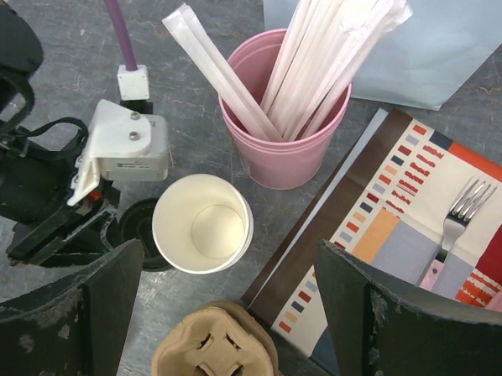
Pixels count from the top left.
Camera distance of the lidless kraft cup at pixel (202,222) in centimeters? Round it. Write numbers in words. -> Thirty-eight centimetres
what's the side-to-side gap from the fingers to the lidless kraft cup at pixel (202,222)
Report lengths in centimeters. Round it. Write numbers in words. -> Left three centimetres
